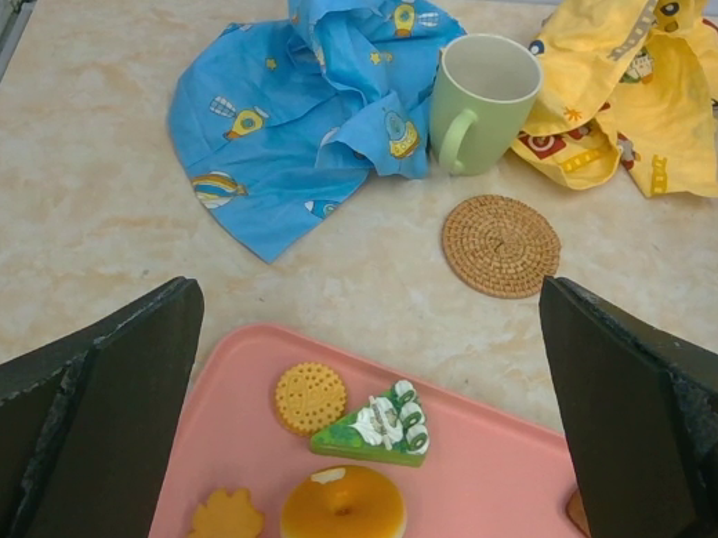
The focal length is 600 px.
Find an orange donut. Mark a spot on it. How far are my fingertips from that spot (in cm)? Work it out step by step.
Where the fingertips would meet: at (368, 292), depth: about 14.9 cm
Orange donut: at (344, 511), depth: about 32.8 cm
Ahead = object depth - fingertip depth = 32.8 - 14.9 = 17.9 cm
Right of the fingertips: about -1.3 cm
Down from the fingertips: about 14.4 cm
Distance = sqrt(ahead^2 + right^2 + down^2) = sqrt(17.9^2 + (-1.3)^2 + 14.4^2) = 23.0 cm
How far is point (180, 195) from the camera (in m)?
0.490
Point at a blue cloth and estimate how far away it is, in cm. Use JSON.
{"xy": [304, 91], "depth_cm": 54.6}
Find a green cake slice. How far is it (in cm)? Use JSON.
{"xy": [381, 432], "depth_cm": 35.6}
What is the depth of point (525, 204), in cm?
51.6
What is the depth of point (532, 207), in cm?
52.1
